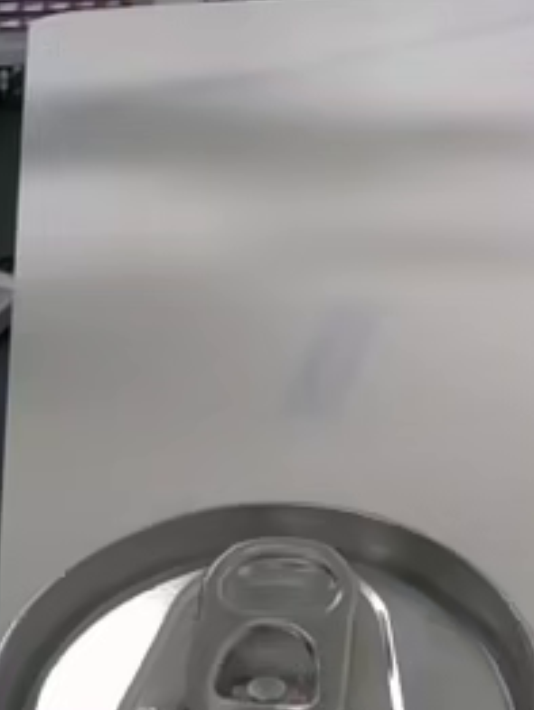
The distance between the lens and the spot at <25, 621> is 10 cm.
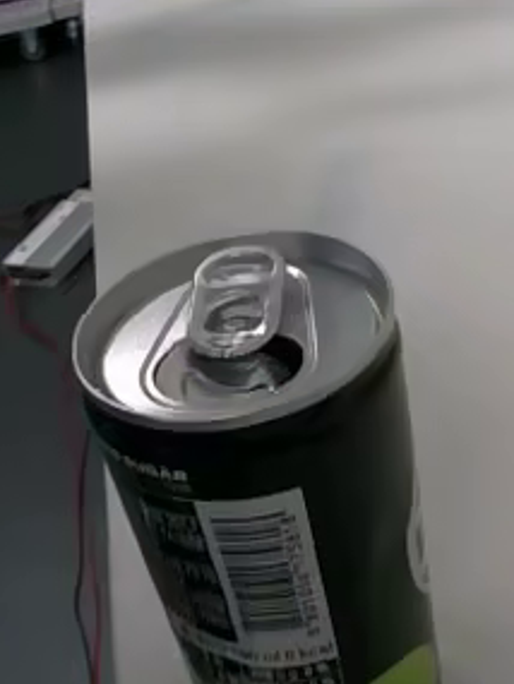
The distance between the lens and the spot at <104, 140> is 50 cm.
